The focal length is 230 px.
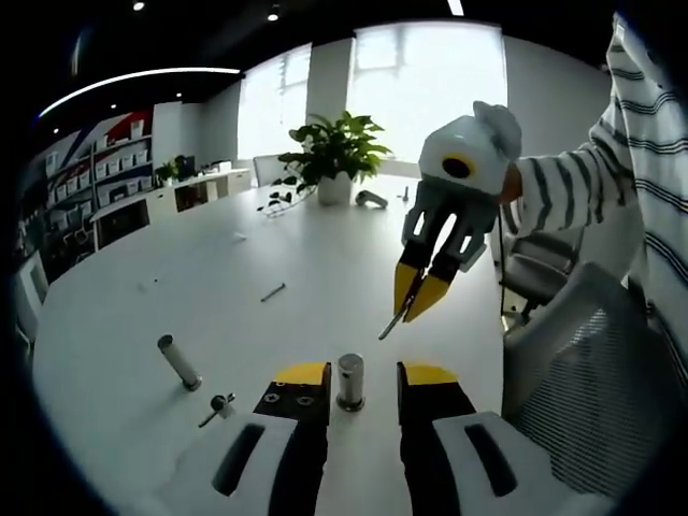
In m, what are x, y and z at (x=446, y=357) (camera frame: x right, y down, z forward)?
(0.101, 0.111, 0.238)

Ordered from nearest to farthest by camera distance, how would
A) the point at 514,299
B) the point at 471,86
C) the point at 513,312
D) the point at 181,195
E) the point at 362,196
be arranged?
the point at 362,196
the point at 513,312
the point at 514,299
the point at 471,86
the point at 181,195

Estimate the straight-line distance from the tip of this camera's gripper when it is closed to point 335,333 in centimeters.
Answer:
16.0

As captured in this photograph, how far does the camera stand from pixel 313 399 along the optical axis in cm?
7.2

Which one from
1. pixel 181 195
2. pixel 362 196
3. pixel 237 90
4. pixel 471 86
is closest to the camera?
pixel 362 196

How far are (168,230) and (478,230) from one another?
2.846ft

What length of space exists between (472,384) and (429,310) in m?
0.13

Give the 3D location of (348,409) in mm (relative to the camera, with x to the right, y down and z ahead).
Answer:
(-11, 135, 180)

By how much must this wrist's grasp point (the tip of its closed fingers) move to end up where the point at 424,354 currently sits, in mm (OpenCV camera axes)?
(71, 48, 129)

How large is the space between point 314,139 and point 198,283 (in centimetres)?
65.7

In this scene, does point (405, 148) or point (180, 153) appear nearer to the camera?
point (405, 148)

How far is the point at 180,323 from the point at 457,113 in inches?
101.26

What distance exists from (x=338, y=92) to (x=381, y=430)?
299.3cm

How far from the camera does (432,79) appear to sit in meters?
1.74

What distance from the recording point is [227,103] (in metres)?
3.13

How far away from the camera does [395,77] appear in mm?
1897

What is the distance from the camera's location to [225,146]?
3.55 metres

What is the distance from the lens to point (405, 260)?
0.649 feet

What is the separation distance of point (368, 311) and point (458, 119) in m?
0.26

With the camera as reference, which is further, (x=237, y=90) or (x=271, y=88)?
(x=237, y=90)

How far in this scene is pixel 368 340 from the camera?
10.36 inches

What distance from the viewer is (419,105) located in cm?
194.1

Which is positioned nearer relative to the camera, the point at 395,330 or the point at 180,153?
the point at 395,330

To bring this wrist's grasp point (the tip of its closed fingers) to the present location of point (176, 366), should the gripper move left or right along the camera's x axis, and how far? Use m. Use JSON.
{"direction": "left", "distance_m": 0.180}

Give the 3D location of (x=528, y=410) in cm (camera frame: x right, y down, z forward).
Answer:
(18.3, 16.0, 15.7)

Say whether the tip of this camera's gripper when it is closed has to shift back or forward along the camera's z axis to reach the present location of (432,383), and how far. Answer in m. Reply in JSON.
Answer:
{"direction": "back", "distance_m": 0.029}

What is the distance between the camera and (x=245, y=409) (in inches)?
6.46
